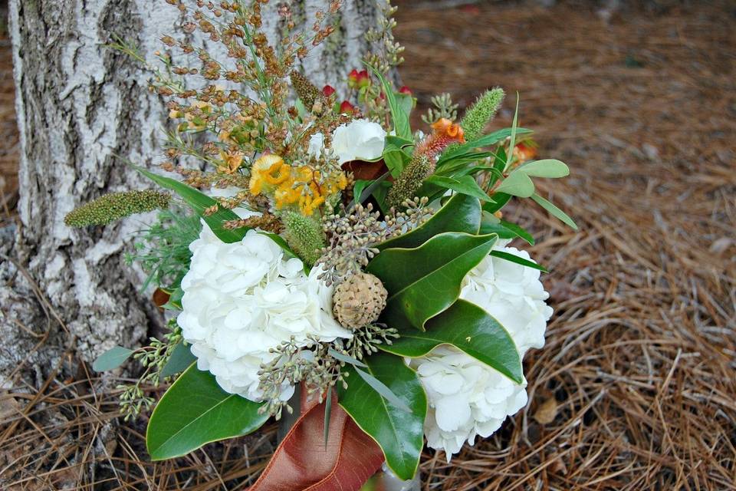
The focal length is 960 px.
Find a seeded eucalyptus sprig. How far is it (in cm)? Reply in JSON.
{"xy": [364, 235], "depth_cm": 80.1}
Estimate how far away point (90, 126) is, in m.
1.007
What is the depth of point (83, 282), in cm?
104.4
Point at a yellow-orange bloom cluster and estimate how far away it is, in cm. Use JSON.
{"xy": [294, 183], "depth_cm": 76.9}
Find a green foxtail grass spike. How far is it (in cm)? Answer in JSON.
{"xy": [116, 207], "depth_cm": 82.2}
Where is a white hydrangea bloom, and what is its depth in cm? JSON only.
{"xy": [472, 379], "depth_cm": 79.7}
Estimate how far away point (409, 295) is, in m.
0.806
